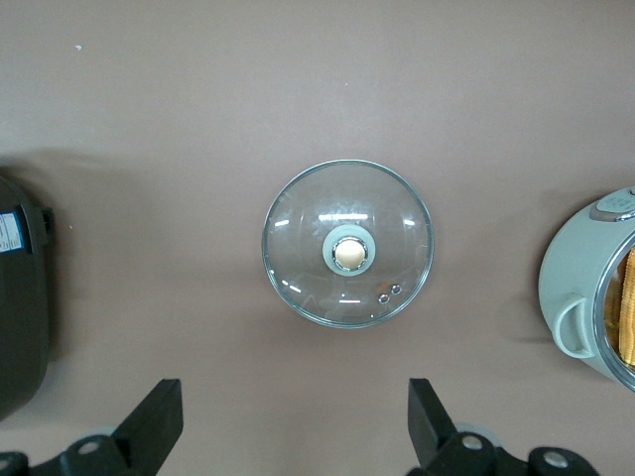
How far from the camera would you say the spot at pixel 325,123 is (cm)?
51.3 centimetres.
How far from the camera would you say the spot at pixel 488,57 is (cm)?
49.5 centimetres.
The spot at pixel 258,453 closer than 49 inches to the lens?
Yes.
